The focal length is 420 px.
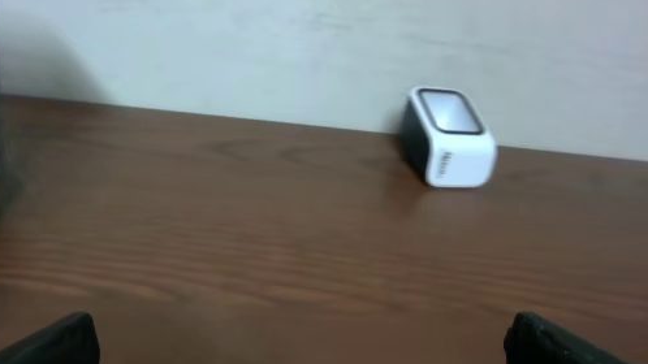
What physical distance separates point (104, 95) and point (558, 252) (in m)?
0.57

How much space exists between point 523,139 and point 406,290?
42.9 centimetres

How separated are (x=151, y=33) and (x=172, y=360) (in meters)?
0.41

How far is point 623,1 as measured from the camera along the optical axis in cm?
57.9

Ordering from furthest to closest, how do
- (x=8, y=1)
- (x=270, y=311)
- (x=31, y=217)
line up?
1. (x=8, y=1)
2. (x=31, y=217)
3. (x=270, y=311)

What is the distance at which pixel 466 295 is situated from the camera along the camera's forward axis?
14.49 inches

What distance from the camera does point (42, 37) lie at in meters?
0.49

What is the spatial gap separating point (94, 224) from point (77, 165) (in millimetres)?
106

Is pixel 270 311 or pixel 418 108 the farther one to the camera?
pixel 418 108

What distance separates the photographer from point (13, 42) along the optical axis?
492 mm

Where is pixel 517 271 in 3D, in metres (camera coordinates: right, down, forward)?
(0.183, 0.085, 0.410)

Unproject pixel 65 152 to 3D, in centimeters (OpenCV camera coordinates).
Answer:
(-28.3, -3.2, 44.4)

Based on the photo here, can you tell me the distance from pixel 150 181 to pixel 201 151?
0.282 ft

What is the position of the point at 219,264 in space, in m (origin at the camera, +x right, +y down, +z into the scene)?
(-0.087, 0.069, 0.345)

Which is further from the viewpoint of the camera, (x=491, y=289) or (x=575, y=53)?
(x=575, y=53)

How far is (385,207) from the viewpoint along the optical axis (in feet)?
1.52

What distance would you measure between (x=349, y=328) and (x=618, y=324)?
0.788 ft

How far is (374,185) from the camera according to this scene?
19.67 inches

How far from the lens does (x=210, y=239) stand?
14.47 inches

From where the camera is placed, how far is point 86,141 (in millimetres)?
473

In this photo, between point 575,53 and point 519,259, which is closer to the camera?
point 519,259

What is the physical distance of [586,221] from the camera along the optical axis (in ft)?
1.69

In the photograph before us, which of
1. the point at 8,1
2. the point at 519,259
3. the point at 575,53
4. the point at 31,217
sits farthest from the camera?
the point at 575,53
